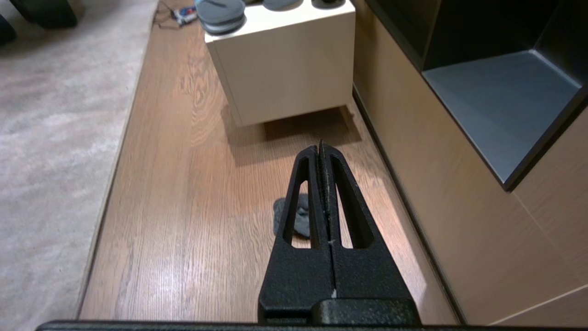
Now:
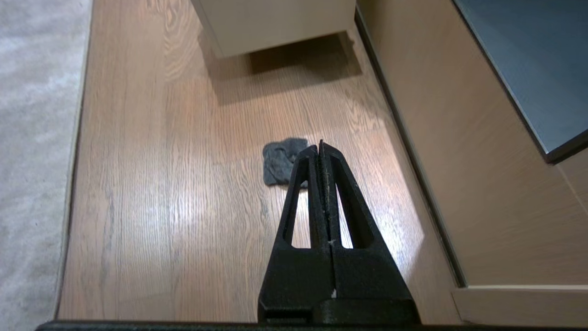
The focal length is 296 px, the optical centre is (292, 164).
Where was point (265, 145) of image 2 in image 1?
[276, 200]
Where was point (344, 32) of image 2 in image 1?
[345, 106]
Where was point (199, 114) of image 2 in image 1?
[218, 174]
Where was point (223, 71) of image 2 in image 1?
[241, 138]
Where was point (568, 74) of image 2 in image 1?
[515, 126]
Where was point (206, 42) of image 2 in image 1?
[228, 115]
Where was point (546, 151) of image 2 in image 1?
[503, 181]
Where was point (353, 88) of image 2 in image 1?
[354, 152]
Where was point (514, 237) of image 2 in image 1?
[498, 266]
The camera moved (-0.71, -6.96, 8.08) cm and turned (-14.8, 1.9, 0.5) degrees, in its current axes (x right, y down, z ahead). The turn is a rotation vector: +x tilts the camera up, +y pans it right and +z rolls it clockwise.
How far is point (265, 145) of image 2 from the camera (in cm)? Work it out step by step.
Same point in image 1: (276, 200)
Lens distortion: small
With the camera's turn undone = (276, 200) rotated by (14.8, -1.9, -0.5) degrees = (266, 123)
Parallax in y = 123 − 145 = -22 px
Pixels from centre = 123 − 164 = -41 px
Depth = (focal length × move down − pixels from centre × move ahead) ÷ parallax = (296 × (-6.96) − (-41) × 8.08) ÷ (-22) = (-2060.16 − (-331.28)) ÷ (-22) = -1728.88 ÷ (-22) = 78.6 cm
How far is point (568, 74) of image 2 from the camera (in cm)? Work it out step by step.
Same point in image 1: (515, 126)
Lens distortion: too large to triangulate
Depth by eye ≈ 37.1 cm
